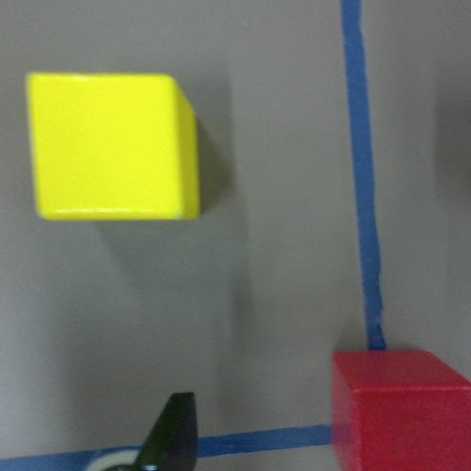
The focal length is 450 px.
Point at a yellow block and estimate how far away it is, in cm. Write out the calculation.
Pixel: (115, 134)
Opposite edges: (113, 75), (113, 219)
Apparent size = 219 - 75 = 144 px
True size ≈ 4.9 cm
Depth = focal length · true size / apparent size = 450 · 4.9 / 144 = 15.3 cm
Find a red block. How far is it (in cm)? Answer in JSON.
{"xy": [403, 407], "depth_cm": 17.3}
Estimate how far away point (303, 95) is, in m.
0.209
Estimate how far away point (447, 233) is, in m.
0.219
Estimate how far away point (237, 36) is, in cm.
20.5
